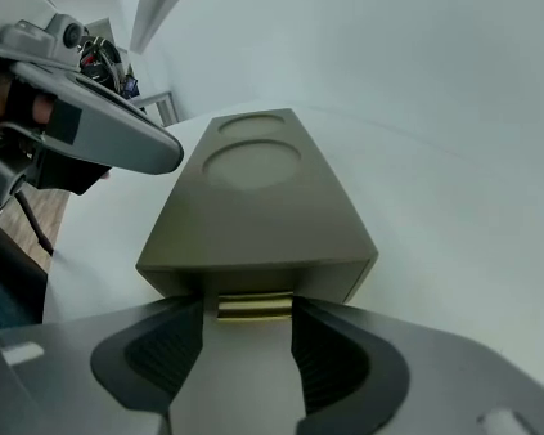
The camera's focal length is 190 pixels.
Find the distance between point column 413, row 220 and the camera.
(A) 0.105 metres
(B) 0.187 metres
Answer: (B)
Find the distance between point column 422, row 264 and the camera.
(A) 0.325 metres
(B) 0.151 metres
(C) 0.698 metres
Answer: (B)
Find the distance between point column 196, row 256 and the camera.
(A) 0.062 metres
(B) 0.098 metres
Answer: (B)
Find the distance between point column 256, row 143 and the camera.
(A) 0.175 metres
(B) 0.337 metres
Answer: (A)
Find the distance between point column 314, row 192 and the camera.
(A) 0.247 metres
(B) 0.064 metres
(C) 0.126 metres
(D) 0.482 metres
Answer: (C)
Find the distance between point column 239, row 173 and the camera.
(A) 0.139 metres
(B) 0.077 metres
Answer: (A)
